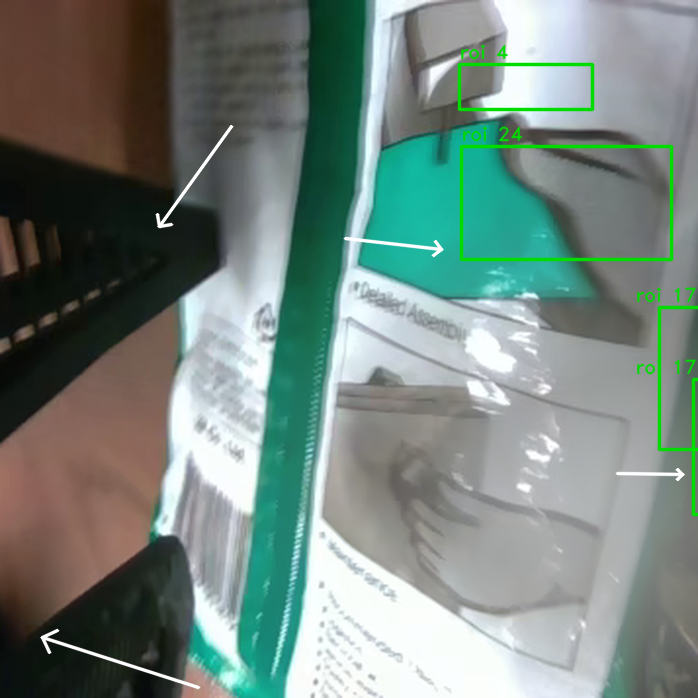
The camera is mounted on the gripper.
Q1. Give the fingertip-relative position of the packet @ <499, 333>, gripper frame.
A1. right 16 mm, up 33 mm, forward 18 mm

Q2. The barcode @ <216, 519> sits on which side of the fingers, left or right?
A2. left

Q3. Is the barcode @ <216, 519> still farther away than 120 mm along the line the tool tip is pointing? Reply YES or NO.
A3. NO

